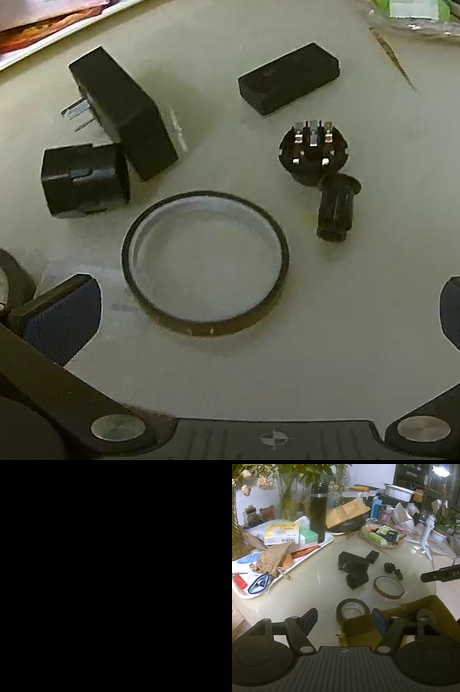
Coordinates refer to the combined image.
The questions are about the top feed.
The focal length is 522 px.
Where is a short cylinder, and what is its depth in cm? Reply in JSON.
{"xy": [337, 208], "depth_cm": 28.1}
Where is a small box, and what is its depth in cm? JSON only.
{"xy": [290, 79], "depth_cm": 36.3}
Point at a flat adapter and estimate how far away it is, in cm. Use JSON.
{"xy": [127, 113], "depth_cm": 29.2}
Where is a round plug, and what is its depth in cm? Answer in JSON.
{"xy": [315, 152], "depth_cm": 30.4}
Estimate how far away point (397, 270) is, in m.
0.272
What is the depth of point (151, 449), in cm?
5.1
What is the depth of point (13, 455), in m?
0.045
